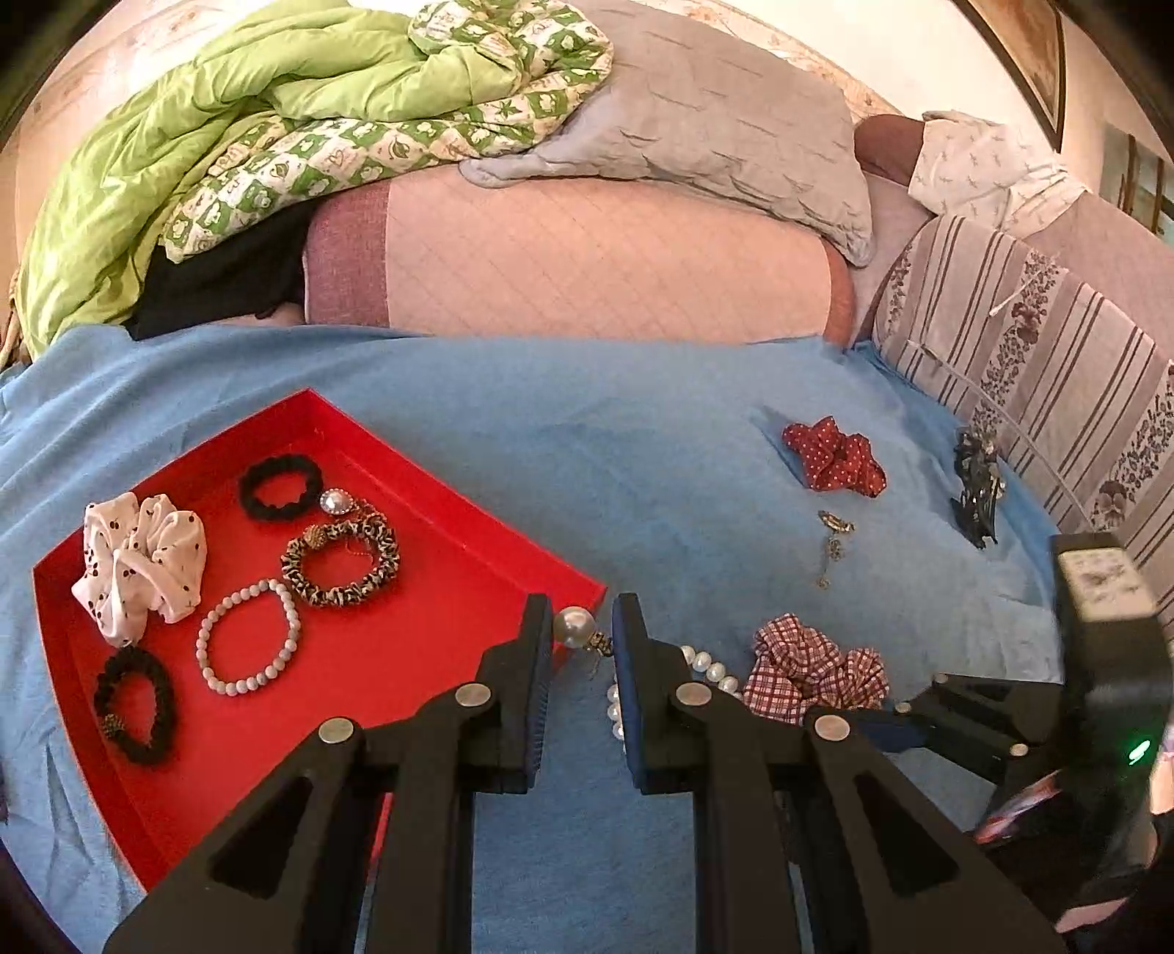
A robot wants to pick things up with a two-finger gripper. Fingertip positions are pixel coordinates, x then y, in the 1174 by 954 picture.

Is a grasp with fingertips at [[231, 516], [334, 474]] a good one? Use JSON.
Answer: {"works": true}

